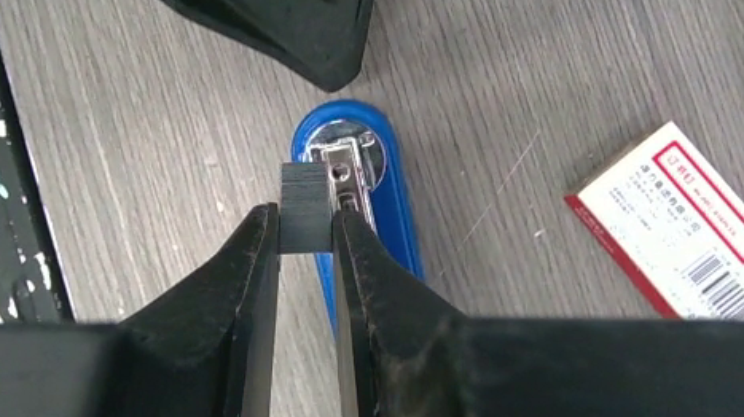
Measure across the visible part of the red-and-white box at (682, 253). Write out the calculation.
Physical size ~ 4.1 cm
Edge pixels: (641, 289), (743, 202)
Apparent size = sqrt((743 - 641)**2 + (289 - 202)**2) = 134 px
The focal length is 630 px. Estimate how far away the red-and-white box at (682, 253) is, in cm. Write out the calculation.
Depth = focal length * physical size / apparent size = 630 * 4.1 / 134 = 19.3 cm
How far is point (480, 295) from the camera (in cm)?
21.8
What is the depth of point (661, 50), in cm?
21.0
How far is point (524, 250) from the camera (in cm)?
21.6
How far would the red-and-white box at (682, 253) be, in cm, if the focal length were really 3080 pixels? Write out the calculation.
Depth = focal length * physical size / apparent size = 3080 * 4.1 / 134 = 94.2 cm
